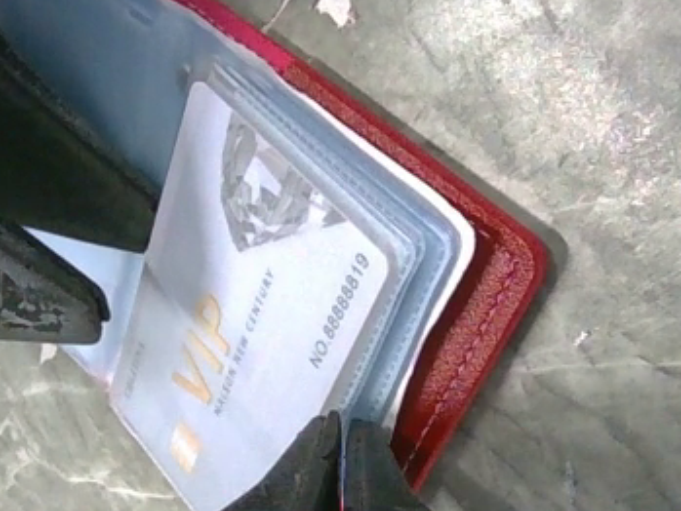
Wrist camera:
depth at the surface at (223, 123) ... 15.9 cm
depth at the surface at (582, 404) ... 12.6 cm
depth at the surface at (147, 301) ... 18.5 cm
depth at the surface at (217, 63) ... 16.1 cm
depth at the surface at (299, 346) ... 15.4 cm
